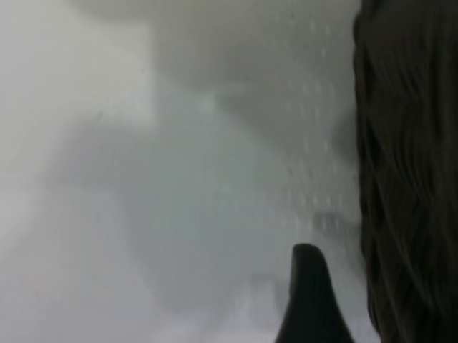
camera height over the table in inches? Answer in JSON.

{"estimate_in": 6.6}

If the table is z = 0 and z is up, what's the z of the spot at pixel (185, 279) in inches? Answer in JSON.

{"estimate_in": 0.0}

